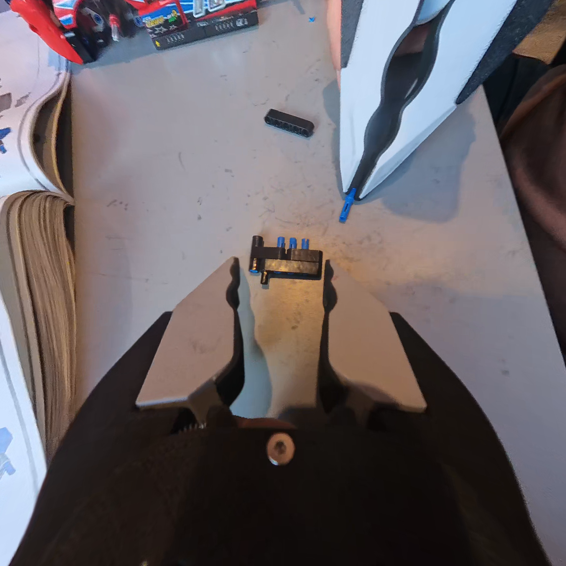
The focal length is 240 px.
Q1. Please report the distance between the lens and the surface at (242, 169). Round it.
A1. Approx. 7 inches.

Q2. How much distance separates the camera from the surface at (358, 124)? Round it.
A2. Approx. 5 inches.

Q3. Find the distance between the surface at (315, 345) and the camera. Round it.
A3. Approx. 6 inches.

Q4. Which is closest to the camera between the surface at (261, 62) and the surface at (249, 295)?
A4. The surface at (249, 295).

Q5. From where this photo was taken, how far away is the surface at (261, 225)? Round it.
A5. Approx. 7 inches.

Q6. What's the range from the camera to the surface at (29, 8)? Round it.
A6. Approx. 7 inches.

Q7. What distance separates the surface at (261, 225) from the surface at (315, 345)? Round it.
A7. Approx. 3 inches.

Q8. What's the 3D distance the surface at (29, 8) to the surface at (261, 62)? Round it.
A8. Approx. 7 inches.

